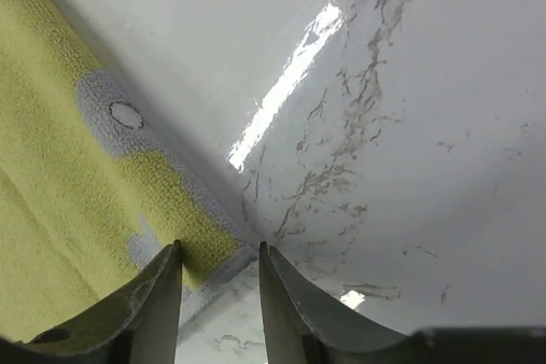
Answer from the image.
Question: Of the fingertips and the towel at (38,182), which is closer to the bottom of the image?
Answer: The fingertips.

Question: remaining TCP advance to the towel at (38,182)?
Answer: 60 mm.

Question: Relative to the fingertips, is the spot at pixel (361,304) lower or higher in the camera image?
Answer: Lower.

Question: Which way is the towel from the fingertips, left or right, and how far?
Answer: 89 mm left.

